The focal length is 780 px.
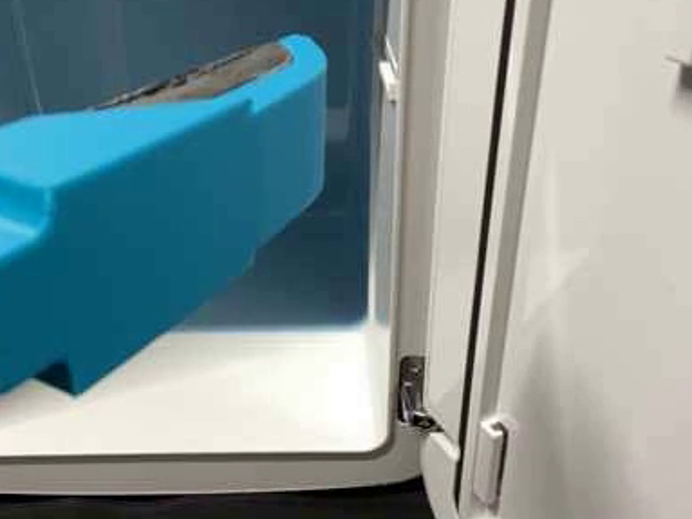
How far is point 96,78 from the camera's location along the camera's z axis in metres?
0.464

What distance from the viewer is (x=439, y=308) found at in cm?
29.6

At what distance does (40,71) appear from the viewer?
460mm

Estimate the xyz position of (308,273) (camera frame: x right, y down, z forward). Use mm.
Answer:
(-22, 8, 454)

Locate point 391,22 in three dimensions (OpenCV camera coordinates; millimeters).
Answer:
(16, -86, 285)

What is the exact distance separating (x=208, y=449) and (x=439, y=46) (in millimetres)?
203

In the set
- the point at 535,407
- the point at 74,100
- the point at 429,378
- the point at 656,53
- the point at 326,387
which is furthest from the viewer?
the point at 74,100

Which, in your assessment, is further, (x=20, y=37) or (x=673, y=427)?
(x=20, y=37)

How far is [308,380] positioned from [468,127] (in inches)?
7.03

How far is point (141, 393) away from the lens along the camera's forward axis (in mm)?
379

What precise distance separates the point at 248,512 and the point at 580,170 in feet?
0.728

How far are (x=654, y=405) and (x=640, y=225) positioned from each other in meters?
0.049

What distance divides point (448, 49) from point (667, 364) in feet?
0.372

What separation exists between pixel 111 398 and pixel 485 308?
200 millimetres

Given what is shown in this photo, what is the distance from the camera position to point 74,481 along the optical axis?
355 mm

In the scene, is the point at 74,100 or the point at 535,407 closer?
the point at 535,407

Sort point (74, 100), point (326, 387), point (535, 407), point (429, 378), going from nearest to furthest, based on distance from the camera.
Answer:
1. point (535, 407)
2. point (429, 378)
3. point (326, 387)
4. point (74, 100)

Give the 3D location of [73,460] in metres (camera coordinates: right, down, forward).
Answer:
(-0.122, 0.090, 0.351)

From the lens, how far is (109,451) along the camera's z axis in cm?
35.0

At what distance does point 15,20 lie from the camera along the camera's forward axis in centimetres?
44.0

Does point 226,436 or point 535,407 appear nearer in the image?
point 535,407

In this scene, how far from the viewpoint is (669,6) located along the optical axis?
6.99 inches

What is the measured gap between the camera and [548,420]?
258mm
